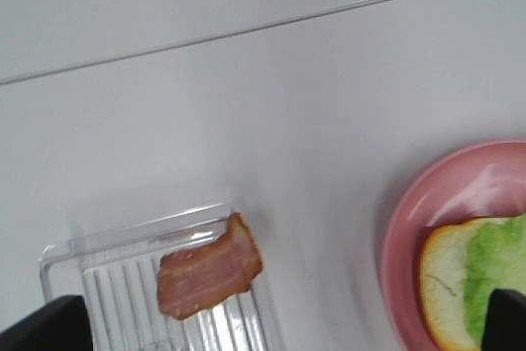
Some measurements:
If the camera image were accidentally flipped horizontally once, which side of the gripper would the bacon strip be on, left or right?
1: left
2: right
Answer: 2
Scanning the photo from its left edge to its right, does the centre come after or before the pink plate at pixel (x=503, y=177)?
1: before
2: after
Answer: 1
